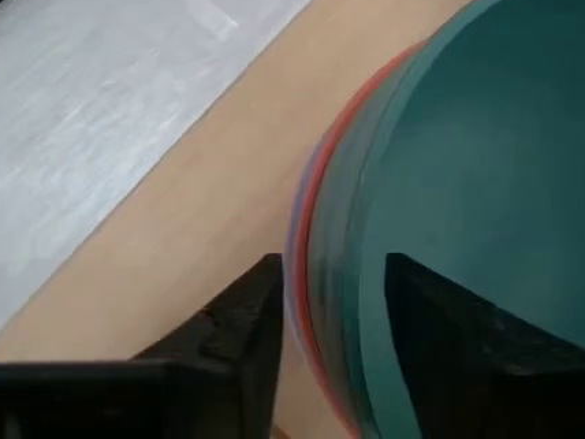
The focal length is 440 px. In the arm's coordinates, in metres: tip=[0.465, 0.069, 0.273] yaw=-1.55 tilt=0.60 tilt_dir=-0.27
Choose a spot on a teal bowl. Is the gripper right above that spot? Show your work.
Teal bowl: pixel (541, 183)
Spot straight below the gripper: (335, 274)
Error right in the image ≈ 0.104 m
Error up in the image ≈ 0.041 m
Image right, in the arm's axes = (cos(yaw), sin(yaw)) = (cos(-1.55), sin(-1.55)) = (0.021, -1.000)
Image up, in the arm's axes = (-sin(yaw), cos(yaw)) = (1.000, 0.021)
Move = error right × image right + error up × image up = 0.104 × (0.021, -1.000) + 0.041 × (1.000, 0.021) = (0.043, -0.103) m
New position = tip + move = (0.465, 0.069) + (0.043, -0.103) = (0.508, -0.034) m
Length of the move = √(0.043² + (-0.103)²) = 0.112 m
Lined up (within 0.02 m)? 0.112 ≥ 0.02, so no
